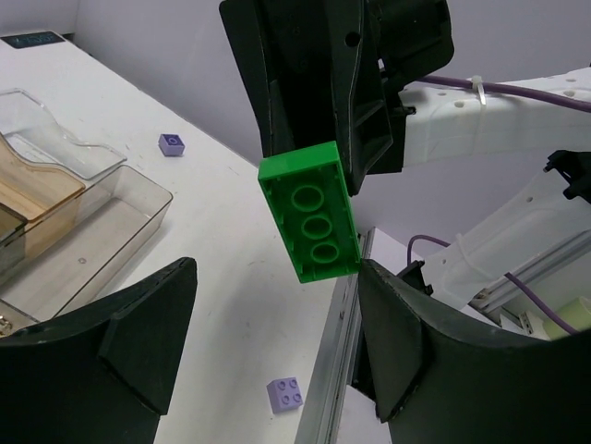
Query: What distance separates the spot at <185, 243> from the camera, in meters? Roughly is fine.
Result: Around 0.51 meters.
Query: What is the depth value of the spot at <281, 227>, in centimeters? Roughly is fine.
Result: The depth is 15 centimeters.
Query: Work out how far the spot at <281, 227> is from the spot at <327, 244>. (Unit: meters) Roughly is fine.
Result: I get 0.02 meters.
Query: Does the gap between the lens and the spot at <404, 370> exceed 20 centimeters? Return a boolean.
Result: false
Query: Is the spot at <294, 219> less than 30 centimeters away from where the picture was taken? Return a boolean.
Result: true
